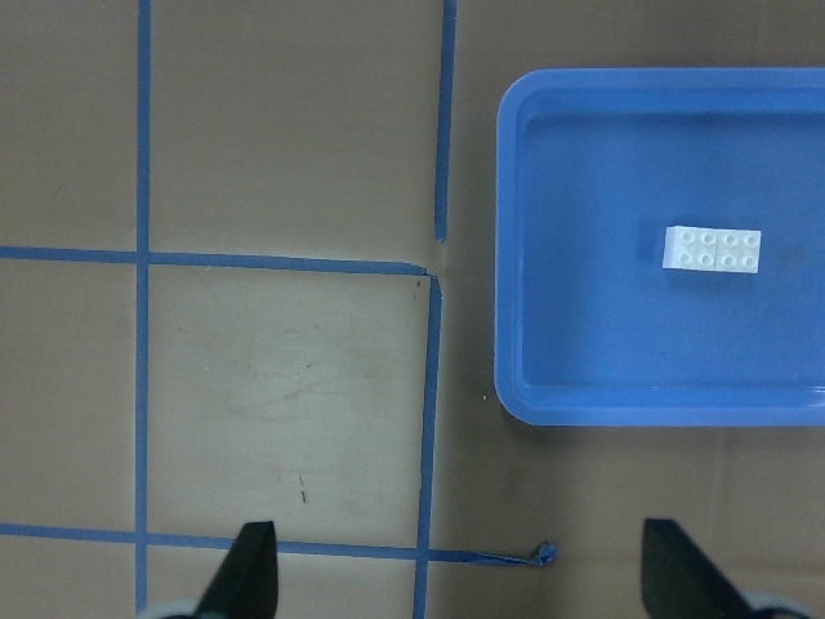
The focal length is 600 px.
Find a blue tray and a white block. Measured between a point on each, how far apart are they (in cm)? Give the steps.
Blue tray: pixel (614, 155), depth: about 46.8 cm
White block: pixel (691, 248), depth: about 45.3 cm
Gap across the image: about 9.2 cm
Depth gap = 46.8 - 45.3 = 1.5 cm
Straight-line distance = sqrt(gap across the image^2 + depth gap^2) = sqrt(9.2^2 + 1.5^2) = 9.3 cm
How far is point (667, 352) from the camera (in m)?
0.482
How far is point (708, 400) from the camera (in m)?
0.471
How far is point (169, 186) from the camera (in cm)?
48.2
